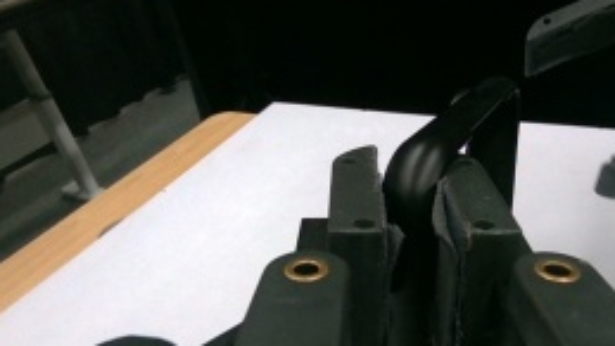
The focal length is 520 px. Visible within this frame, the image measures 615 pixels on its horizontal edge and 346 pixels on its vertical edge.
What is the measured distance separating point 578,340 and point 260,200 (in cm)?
42.9

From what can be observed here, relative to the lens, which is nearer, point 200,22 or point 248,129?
point 248,129

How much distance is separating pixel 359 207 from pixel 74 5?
1295 millimetres

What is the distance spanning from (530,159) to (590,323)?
16.71 inches

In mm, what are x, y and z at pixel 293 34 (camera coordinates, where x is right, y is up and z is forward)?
(-34, 390, 1507)

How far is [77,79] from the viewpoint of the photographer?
2301mm

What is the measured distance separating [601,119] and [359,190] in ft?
3.55

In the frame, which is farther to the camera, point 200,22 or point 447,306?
point 200,22

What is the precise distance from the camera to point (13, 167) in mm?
2201

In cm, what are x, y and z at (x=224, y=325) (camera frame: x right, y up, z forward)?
(-5.6, -10.4, 35.1)

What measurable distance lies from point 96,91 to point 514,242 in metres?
2.50

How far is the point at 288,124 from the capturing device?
605 mm

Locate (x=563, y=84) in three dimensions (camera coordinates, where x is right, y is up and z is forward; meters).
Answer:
(0.528, 0.184, 1.021)

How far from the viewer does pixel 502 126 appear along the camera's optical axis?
132 millimetres

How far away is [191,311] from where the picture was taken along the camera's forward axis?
37.0 cm

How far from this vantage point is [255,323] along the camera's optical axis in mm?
66

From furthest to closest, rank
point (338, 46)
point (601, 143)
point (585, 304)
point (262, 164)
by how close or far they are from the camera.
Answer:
point (338, 46) → point (262, 164) → point (601, 143) → point (585, 304)

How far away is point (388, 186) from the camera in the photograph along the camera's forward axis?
0.10 meters

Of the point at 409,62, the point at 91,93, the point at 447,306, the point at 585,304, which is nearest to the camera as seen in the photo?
the point at 585,304

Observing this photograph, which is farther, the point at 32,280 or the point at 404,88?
the point at 404,88

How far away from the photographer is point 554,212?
1.251ft

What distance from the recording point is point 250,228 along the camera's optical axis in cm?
44.4

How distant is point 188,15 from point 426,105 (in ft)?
2.24
